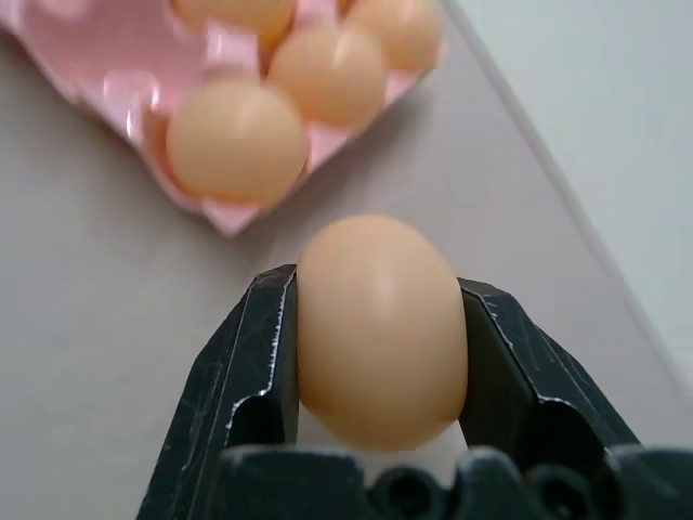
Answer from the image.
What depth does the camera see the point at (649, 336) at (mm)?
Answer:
201
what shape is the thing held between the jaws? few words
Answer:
Rounded oval, slightly elongated
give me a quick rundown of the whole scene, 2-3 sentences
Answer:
A black two-jaw gripper is holding a single light tan egg over a pale grey surface. Behind it, at the top left, is a glossy pink tray with several more eggs in it. The upper right shows a lighter, whitish area.
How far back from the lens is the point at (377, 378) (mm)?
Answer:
74
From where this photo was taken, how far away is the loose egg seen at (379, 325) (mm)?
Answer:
75
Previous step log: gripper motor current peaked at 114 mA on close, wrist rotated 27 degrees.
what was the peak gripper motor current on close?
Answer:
It peaked at 114 mA.
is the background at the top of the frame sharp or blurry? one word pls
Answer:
Blurry
